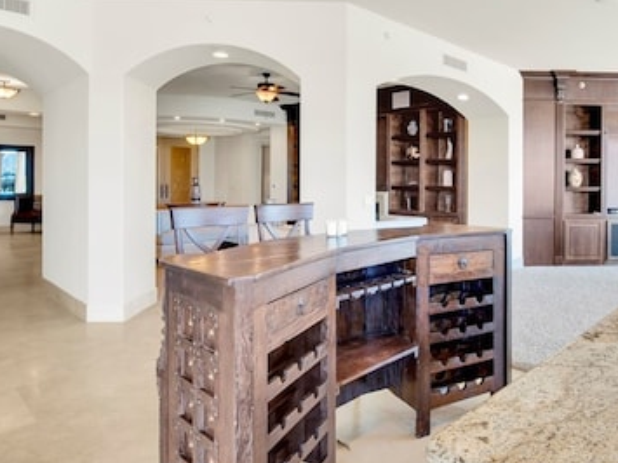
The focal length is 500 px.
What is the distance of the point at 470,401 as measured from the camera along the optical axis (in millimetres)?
3085

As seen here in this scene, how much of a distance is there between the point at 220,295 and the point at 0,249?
940 centimetres

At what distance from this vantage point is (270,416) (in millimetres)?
1876

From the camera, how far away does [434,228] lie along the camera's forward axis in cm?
279

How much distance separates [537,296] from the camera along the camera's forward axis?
17.4 feet

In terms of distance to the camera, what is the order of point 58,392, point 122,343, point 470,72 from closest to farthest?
point 58,392
point 122,343
point 470,72

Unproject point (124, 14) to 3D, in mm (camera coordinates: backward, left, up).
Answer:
(-4435, 1548, 1871)

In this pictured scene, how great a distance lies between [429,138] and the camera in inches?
300

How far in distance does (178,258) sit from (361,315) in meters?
1.19

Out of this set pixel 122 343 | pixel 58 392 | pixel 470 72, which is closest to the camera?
pixel 58 392

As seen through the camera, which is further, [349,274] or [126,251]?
[126,251]

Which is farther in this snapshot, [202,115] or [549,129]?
[202,115]

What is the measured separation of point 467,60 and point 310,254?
4.61m

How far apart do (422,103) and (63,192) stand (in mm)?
4930

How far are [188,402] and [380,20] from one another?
3788mm

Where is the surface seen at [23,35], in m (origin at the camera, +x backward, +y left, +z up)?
(-4.26, 2.23, 1.58)

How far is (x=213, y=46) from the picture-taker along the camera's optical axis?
439 cm

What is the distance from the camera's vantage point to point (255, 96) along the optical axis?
9.24 meters

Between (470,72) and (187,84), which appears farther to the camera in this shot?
(187,84)

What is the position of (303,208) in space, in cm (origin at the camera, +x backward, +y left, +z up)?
(-309, 1, 15)

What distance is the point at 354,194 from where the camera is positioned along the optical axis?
4346mm

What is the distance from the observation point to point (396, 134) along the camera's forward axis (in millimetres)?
7958

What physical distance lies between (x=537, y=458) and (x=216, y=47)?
4331 millimetres
